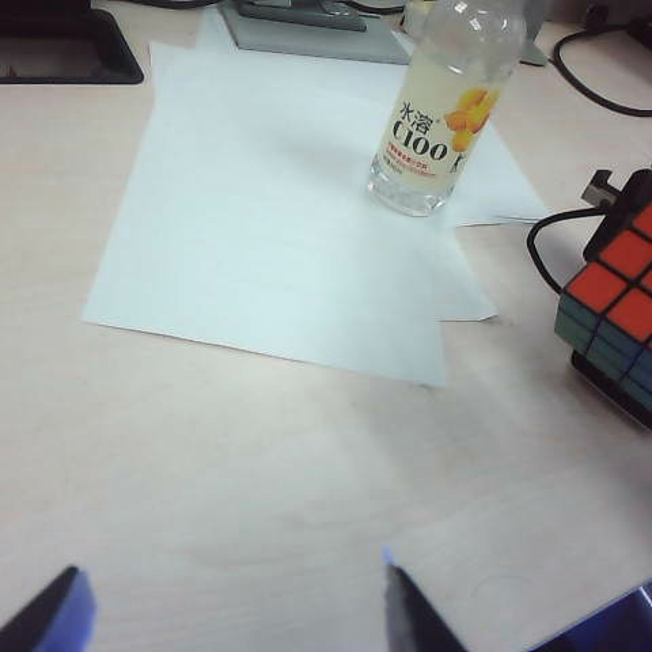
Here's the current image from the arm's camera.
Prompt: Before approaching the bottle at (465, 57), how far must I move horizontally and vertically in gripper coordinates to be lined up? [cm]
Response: 11.0 cm right; 4.0 cm up.

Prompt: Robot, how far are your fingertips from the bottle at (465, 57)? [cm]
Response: 36.4 cm.

